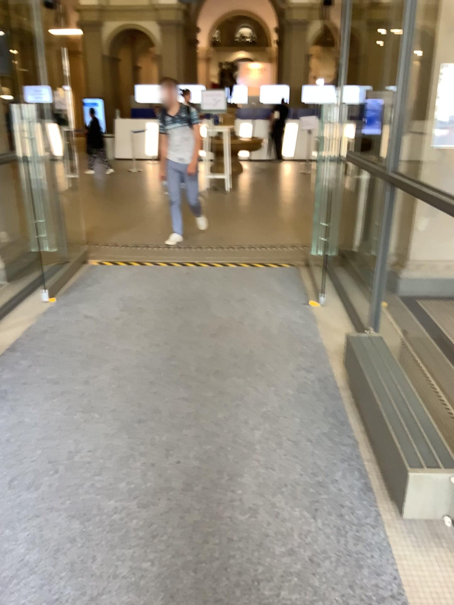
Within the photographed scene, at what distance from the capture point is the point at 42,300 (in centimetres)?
420

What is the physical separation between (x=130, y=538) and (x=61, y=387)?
1243mm

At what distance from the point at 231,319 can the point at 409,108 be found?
85.6 inches

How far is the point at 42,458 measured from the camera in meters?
2.33

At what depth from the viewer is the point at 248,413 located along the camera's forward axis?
267 cm

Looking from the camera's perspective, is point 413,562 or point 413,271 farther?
point 413,271

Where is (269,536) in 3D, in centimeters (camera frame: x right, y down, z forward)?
(16, 88, 189)

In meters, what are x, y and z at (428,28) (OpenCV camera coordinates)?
(1.49, -2.03, 3.76)

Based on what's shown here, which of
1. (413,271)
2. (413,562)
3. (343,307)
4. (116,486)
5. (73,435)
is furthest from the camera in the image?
(413,271)

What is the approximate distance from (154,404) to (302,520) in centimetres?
109

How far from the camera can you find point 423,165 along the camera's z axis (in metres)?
4.09

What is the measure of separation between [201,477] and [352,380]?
0.89m

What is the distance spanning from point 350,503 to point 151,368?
1.50 metres

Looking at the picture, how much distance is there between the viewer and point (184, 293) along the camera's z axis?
4391 millimetres

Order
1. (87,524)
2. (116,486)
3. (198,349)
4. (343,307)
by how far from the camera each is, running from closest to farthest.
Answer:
(87,524) → (116,486) → (198,349) → (343,307)

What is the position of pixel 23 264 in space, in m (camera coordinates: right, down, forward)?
(-1.89, -0.33, 4.66)

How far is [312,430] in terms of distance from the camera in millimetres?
2520

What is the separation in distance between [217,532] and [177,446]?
560 millimetres

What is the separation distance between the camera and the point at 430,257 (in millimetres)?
4309

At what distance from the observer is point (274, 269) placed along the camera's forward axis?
4.98m

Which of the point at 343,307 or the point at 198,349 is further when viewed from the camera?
the point at 343,307

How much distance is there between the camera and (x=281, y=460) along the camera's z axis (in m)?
2.30
